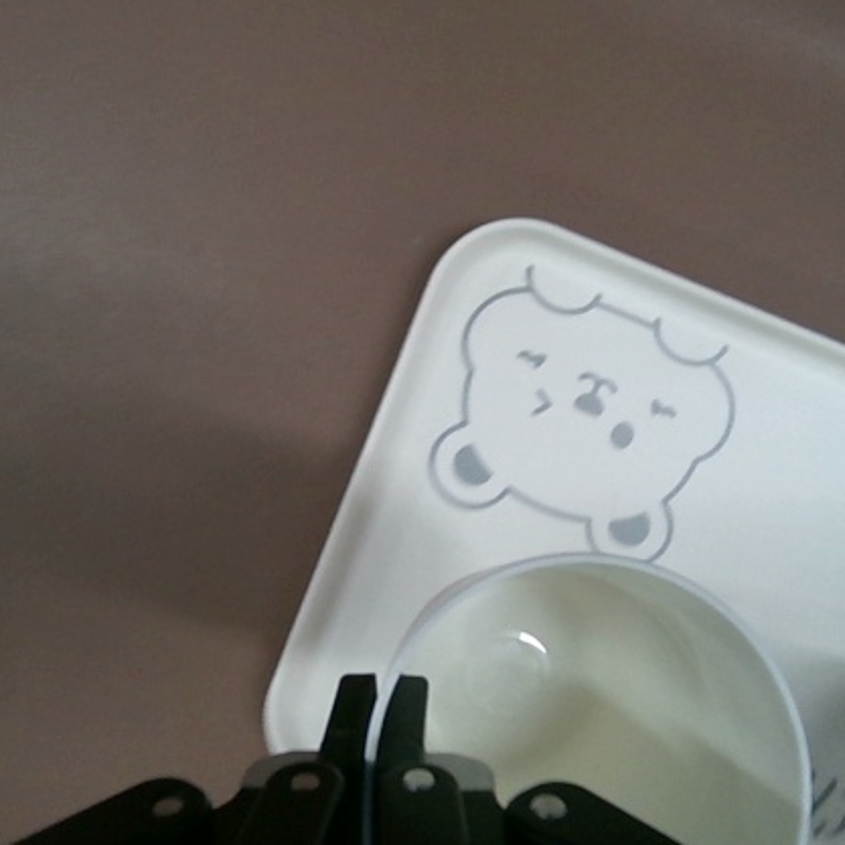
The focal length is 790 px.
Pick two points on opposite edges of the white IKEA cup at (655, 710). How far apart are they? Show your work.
Actual span ≈ 8.2 cm
Opposite edges: (414, 626), (808, 764)
Span in pixels = √((808 − 414)² + (764 − 626)²) = 417 px
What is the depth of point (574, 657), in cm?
20.4
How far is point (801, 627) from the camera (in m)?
0.29
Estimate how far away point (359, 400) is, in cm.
28.9
